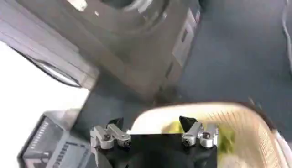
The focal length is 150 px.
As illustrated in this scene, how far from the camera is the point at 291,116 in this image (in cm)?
34.0
